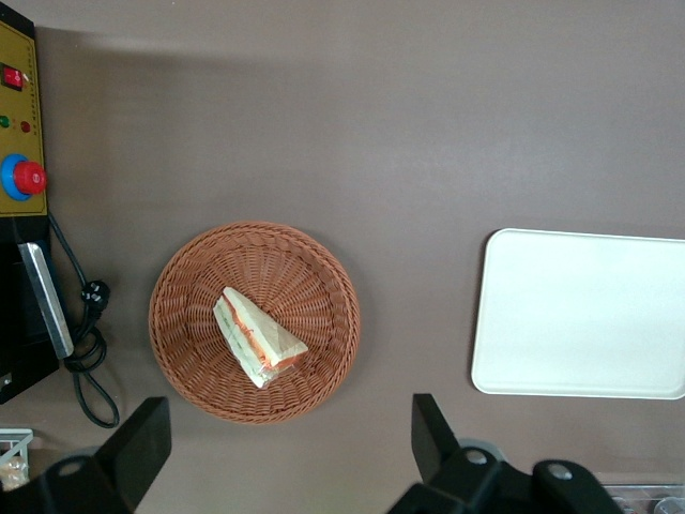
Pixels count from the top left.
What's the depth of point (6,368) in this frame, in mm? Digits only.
511
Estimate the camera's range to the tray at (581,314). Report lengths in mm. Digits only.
655
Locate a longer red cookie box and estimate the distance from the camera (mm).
not in view
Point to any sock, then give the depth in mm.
no sock visible
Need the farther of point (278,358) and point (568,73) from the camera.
point (568,73)
